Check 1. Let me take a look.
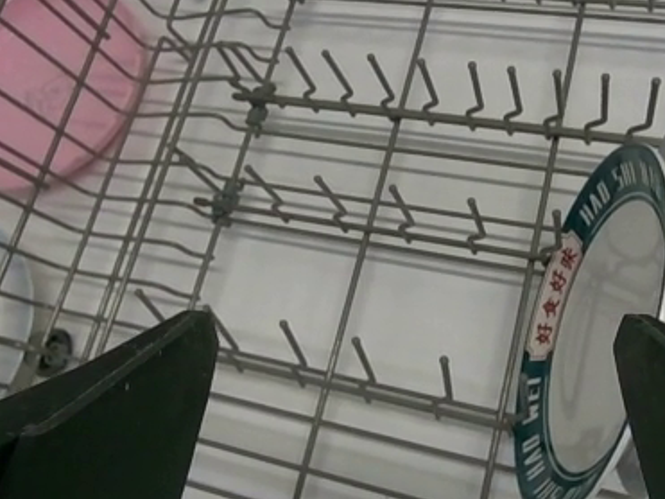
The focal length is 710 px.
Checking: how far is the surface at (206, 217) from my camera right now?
52.9 cm
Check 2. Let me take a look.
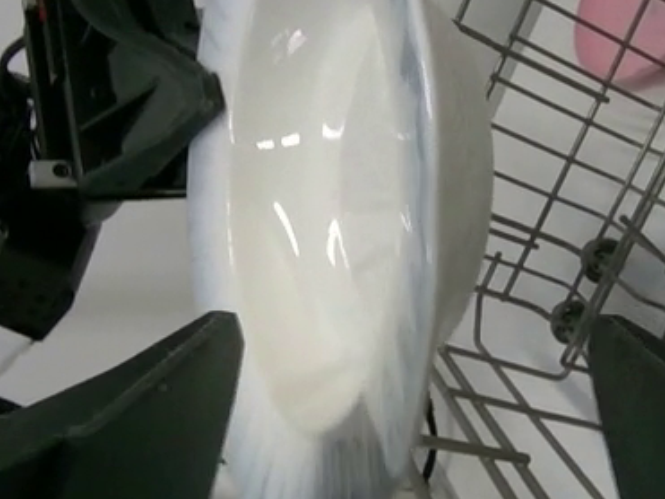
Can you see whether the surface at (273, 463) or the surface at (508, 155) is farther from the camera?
The surface at (508, 155)
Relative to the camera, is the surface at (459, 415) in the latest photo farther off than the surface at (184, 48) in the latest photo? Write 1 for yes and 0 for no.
1
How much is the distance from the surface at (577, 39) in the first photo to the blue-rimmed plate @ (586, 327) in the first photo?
22.2 cm
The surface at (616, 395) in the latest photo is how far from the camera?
12.3 cm
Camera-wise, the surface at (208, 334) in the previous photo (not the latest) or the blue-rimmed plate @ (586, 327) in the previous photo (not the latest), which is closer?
The surface at (208, 334) in the previous photo (not the latest)
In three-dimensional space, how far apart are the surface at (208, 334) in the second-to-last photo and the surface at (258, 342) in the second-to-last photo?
33.8 cm
